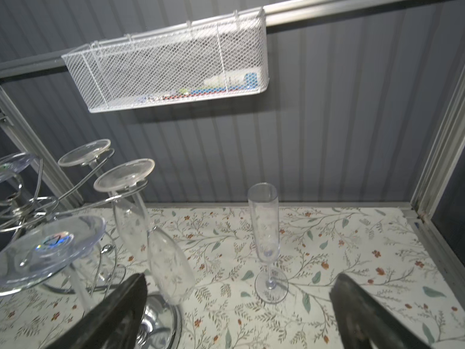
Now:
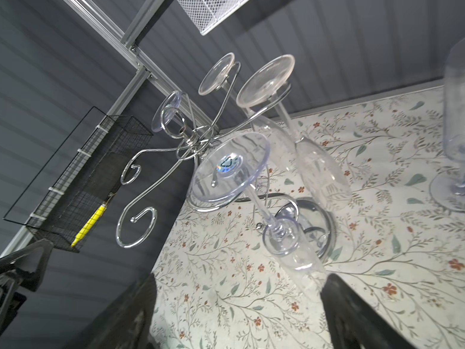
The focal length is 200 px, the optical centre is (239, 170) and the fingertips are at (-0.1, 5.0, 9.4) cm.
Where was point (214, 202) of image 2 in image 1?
[12, 284]
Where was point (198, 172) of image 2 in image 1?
[11, 247]
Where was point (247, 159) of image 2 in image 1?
[76, 240]
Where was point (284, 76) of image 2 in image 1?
[143, 174]
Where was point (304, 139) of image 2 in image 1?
[156, 229]
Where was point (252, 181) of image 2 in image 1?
[66, 264]
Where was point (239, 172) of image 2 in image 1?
[60, 252]
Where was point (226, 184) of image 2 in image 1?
[39, 264]
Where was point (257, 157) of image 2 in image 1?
[86, 240]
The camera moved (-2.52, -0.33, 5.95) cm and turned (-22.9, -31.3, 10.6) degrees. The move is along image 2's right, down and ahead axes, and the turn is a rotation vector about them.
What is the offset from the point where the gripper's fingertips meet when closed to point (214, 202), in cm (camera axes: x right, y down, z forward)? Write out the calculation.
Match in image 1: (12, 284)
Lens distortion: small, but non-square pixels can throw off triangulation
Depth by eye ≈ 13.8 cm
Right of the camera = (x - centre x) × depth / focal length = (214 - 239) × 13.8 / 200 = -1.7 cm
Down from the camera = (y - centre y) × depth / focal length = (202 - 170) × 13.8 / 200 = 2.2 cm
Offset = (right, down, depth) - fingertips = (-1.7, 2.2, 13.8) - (-0.1, 5.0, 9.4) = (-1.6, -2.8, 4.4) cm
Between the fingers? no
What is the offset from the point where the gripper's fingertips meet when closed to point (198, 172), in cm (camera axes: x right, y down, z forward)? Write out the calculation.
Match in image 1: (11, 247)
Lens distortion: small, but non-square pixels can throw off triangulation
Depth by eye ≈ 17.6 cm
Right of the camera = (x - centre x) × depth / focal length = (198 - 239) × 17.6 / 200 = -3.6 cm
Down from the camera = (y - centre y) × depth / focal length = (172 - 170) × 17.6 / 200 = 0.2 cm
Offset = (right, down, depth) - fingertips = (-3.6, 0.2, 17.6) - (-0.1, 5.0, 9.4) = (-3.5, -4.8, 8.2) cm
Between the fingers? no
